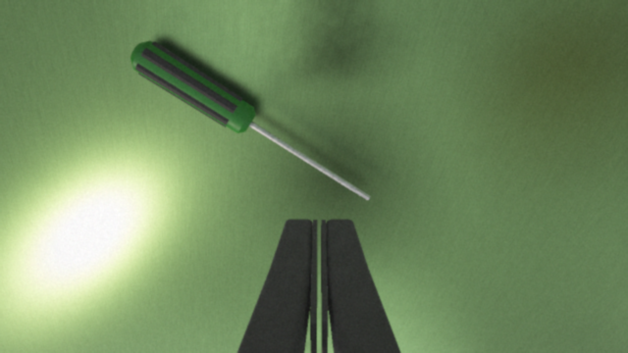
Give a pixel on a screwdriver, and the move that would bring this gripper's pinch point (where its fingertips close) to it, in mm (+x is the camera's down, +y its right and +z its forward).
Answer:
(208,96), offset (-55, -54, 77)

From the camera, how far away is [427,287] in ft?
0.799

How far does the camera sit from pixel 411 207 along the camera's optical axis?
0.209 meters

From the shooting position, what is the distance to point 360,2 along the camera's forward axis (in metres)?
0.153

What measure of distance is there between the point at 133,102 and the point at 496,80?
0.637 feet

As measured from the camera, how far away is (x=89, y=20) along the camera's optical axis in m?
0.164

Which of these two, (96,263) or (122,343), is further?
(122,343)

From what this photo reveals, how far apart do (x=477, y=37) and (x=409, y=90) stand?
1.52 inches

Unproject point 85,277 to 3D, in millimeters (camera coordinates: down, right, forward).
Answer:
(79, -179, 258)

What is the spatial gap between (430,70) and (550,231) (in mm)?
138

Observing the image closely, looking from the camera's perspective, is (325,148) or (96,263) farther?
(96,263)

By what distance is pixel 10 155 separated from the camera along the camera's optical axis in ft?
0.675

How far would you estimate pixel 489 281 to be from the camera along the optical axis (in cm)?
23.7

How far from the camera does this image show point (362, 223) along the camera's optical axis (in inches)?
8.55

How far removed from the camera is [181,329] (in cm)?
28.5

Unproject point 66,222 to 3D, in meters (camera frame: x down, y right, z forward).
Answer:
(0.032, -0.174, 0.231)

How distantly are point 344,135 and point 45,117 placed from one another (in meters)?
0.174

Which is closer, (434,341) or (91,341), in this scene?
(434,341)
